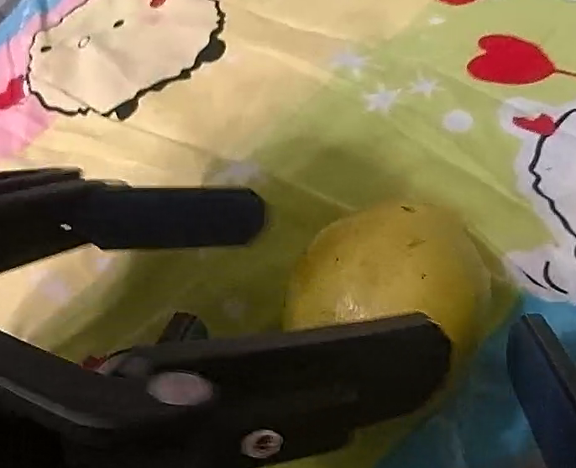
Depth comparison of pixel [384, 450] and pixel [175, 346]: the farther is pixel [384, 450].
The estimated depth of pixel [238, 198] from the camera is 16 cm.
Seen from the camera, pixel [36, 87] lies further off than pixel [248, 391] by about 22 cm.
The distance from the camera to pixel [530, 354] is 10 cm.
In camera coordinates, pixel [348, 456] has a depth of 14 cm.
